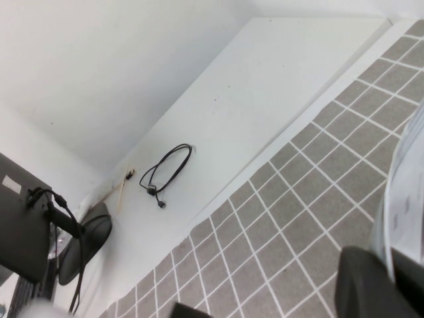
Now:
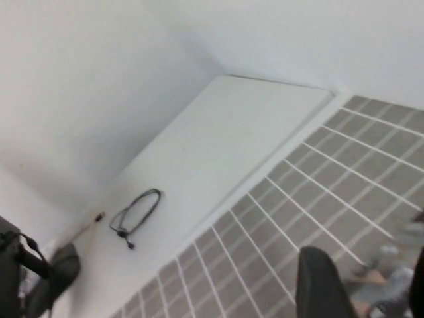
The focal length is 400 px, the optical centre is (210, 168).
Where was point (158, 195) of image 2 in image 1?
[189, 149]
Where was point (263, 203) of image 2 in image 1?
[308, 151]
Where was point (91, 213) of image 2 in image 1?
[121, 171]
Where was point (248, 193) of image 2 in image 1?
[289, 142]
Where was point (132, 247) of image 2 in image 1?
[162, 205]
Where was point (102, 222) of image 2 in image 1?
[132, 180]
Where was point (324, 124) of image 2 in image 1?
[384, 56]
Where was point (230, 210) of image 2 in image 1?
[269, 161]
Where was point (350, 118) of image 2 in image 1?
[415, 45]
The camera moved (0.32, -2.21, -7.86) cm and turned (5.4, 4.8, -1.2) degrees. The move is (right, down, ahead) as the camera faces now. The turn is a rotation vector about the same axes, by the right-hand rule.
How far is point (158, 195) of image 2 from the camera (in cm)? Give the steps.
Same point in image 1: (189, 149)
Lens distortion: small
Without the rotation = (189, 149) rotated by (-5.4, -4.8, 1.2) degrees = (155, 186)
Parallax in y = 186 - 195 = -9 px, too small to triangulate
Depth: about 90.2 cm
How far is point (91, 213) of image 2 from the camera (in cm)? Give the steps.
Same point in image 1: (121, 171)
Lens distortion: small
Without the rotation = (121, 171) rotated by (-5.4, -4.8, 1.2) degrees = (84, 207)
Parallax in x = 84 - 91 = -7 px, too small to triangulate
Depth: about 114.6 cm
